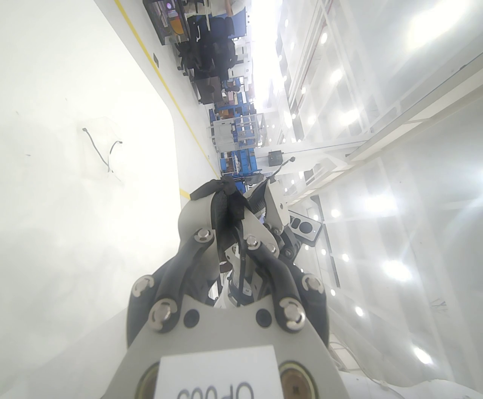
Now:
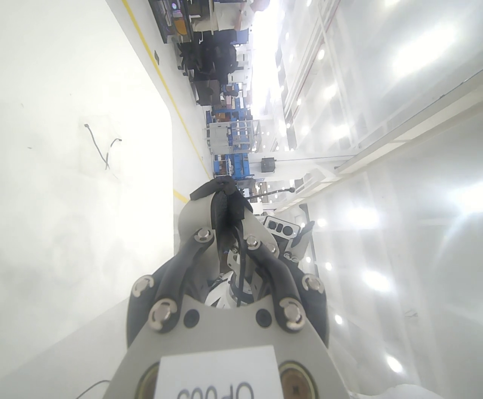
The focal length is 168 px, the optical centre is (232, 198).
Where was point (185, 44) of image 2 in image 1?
[183, 44]
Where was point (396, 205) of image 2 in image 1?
[415, 190]
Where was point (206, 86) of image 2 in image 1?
[207, 84]
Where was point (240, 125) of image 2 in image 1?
[244, 120]
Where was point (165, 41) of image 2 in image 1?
[163, 43]
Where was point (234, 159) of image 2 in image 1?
[240, 155]
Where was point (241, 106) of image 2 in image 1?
[244, 101]
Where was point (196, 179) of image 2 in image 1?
[203, 178]
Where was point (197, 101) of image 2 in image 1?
[199, 100]
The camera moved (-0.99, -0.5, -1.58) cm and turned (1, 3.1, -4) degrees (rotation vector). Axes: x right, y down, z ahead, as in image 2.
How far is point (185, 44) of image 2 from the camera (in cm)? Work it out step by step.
Match in image 1: (183, 44)
Lens distortion: small
Corrected for the turn = (183, 44) rotated by (-1, -3.1, 4) degrees = (185, 44)
Parallax in x = 185 - 185 = 0 px, too small to triangulate
Estimated depth ~ 296.4 cm
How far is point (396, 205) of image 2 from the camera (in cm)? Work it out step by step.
Match in image 1: (415, 190)
Lens distortion: small
Corrected for the turn = (415, 190) rotated by (-1, -3.1, 4) degrees = (396, 205)
Parallax in x = 396 - 396 = 0 px, too small to triangulate
Estimated depth ~ 413.0 cm
